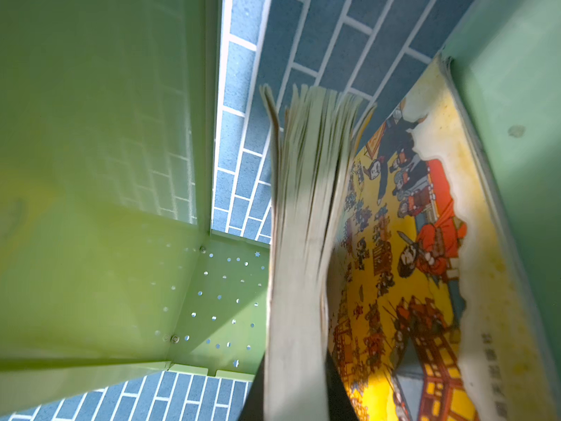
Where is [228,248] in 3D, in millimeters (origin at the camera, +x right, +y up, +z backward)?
(-89, -64, -423)

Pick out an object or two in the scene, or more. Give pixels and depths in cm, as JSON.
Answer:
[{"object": "yellow illustrated book", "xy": [406, 273], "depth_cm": 12.5}]

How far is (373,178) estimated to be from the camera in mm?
180

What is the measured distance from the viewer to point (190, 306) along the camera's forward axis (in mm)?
361

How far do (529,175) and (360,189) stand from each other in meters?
0.116

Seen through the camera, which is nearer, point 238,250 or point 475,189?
point 475,189

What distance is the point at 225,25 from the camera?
29.9 cm

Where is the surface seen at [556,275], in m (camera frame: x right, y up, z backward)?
(0.086, -0.019, -0.068)

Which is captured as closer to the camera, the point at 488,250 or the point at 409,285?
the point at 488,250

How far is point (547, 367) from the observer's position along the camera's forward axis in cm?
6.2

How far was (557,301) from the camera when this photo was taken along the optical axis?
0.215 ft

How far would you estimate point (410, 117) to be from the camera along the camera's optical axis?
0.151 metres

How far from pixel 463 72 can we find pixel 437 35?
20.3 centimetres

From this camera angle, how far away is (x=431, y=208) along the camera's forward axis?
0.384ft

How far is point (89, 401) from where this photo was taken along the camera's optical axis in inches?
24.22

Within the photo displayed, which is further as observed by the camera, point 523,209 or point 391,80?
point 391,80

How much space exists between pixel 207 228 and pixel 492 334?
0.385 meters

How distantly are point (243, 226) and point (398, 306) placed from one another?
1.716 ft
